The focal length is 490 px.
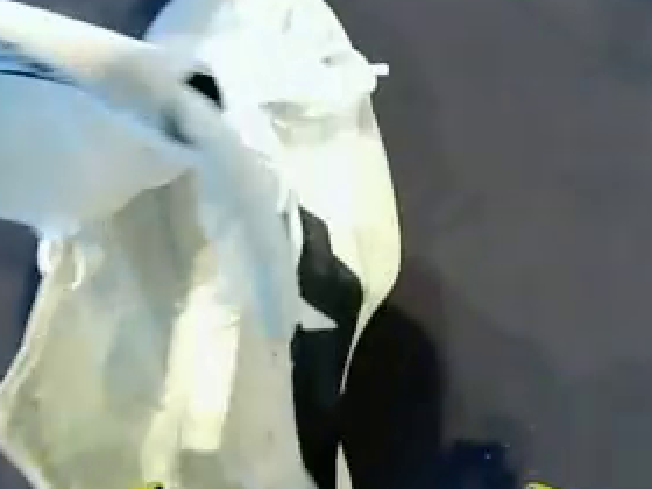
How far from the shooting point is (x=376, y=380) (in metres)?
0.195

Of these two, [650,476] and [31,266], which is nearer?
[650,476]

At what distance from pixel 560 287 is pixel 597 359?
3.7cm

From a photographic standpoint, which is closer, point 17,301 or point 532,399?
point 532,399

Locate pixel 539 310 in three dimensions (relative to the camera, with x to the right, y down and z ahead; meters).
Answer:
(0.091, 0.026, 0.194)

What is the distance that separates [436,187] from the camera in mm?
207

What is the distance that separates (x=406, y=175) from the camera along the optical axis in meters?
0.209

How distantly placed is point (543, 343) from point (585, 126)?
106 millimetres

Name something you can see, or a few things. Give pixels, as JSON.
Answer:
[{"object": "shoe", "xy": [220, 301]}]

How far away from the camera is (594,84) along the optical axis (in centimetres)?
21.1

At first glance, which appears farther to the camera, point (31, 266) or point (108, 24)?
point (108, 24)

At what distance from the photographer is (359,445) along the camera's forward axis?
190 millimetres

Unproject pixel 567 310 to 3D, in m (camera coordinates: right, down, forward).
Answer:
(0.104, 0.026, 0.192)

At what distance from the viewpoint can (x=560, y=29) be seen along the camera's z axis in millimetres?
218

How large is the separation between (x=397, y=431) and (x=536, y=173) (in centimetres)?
12.9

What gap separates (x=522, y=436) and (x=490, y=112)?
0.145 m

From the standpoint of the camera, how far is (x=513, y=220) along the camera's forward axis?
202mm

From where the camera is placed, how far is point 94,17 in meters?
0.243
